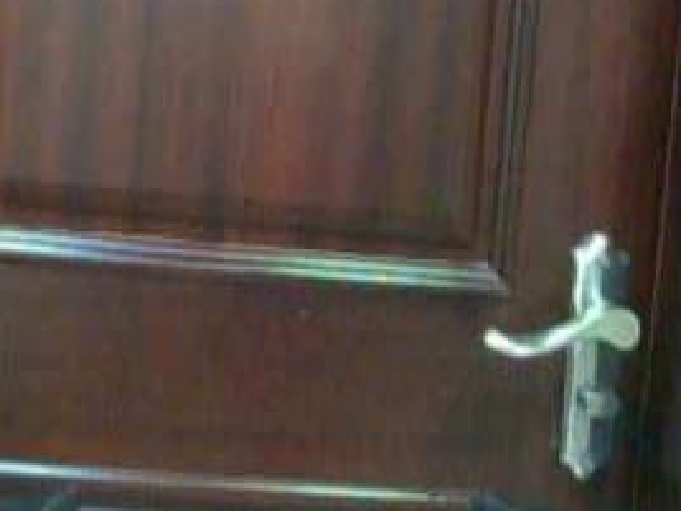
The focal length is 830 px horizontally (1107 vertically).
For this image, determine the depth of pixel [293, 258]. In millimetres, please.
Looks like 622 mm.
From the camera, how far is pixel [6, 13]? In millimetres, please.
Maybe 570 mm.
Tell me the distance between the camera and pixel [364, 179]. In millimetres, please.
The camera is 626 mm from pixel [364, 179].
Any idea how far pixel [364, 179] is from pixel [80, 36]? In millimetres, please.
About 226 mm apart.
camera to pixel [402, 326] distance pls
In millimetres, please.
Pixel [402, 326] sits about 641 mm away.
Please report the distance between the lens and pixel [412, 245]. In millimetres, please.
637 mm or so.
